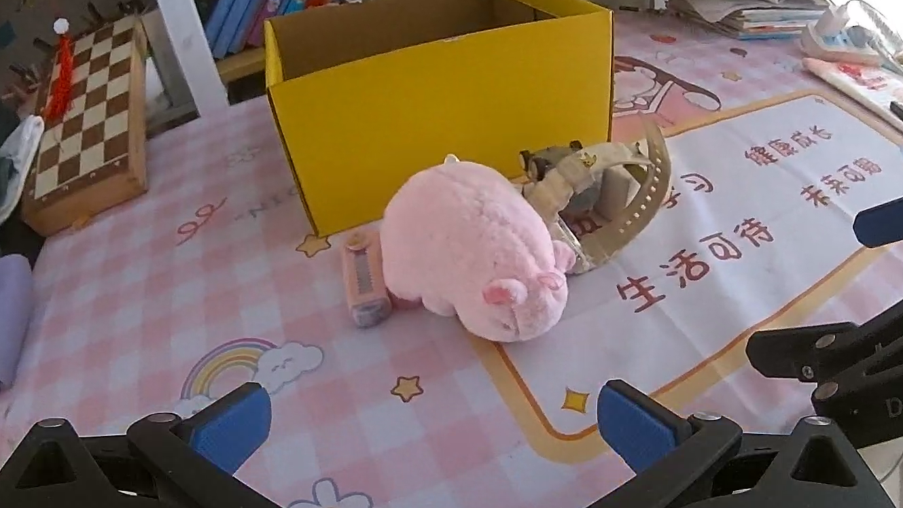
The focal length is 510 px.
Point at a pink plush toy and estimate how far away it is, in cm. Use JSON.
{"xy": [475, 257], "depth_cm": 23.1}
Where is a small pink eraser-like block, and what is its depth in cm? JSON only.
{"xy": [365, 281], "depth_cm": 29.2}
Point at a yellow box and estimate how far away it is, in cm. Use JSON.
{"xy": [441, 121], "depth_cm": 32.2}
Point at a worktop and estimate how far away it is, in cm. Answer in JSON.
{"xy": [115, 311], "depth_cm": 32.6}
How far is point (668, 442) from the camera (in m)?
0.093
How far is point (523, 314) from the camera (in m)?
0.229
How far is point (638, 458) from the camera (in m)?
0.106
